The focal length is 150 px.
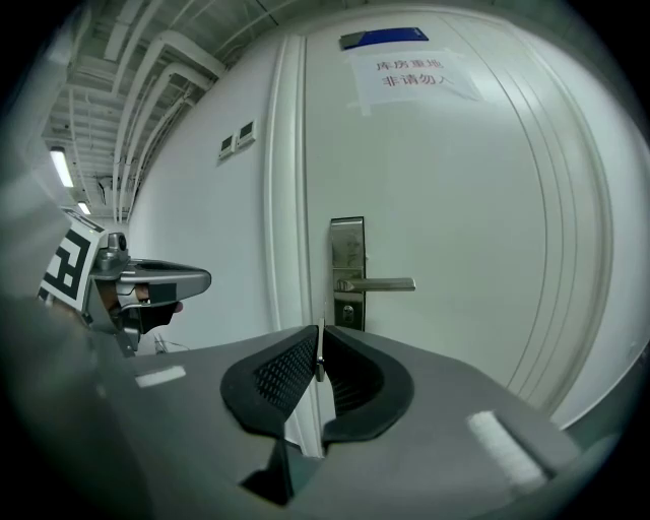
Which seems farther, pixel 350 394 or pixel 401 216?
pixel 401 216

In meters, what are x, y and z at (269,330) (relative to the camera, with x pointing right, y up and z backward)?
(-0.163, -0.219, -0.411)

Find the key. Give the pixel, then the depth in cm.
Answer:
(319, 353), 10.0 cm

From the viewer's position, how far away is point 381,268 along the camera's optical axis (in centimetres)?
29.0

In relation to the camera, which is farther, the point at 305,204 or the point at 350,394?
the point at 305,204

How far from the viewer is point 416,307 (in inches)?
10.60

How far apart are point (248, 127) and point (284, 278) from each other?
1.668 feet

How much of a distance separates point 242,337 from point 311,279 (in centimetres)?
38.0

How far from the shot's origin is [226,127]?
442 millimetres

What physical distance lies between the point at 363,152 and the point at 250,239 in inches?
14.27

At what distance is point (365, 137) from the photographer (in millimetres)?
272

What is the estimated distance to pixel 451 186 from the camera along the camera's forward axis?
224mm

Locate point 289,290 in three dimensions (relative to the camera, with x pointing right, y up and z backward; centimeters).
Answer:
(-8.6, -8.5, -36.5)

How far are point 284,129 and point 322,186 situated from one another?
0.209 m

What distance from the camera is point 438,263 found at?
24.8cm

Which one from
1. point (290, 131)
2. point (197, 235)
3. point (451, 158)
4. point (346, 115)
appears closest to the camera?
point (451, 158)

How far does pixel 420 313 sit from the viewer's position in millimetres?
267

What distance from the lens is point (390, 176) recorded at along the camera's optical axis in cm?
26.5
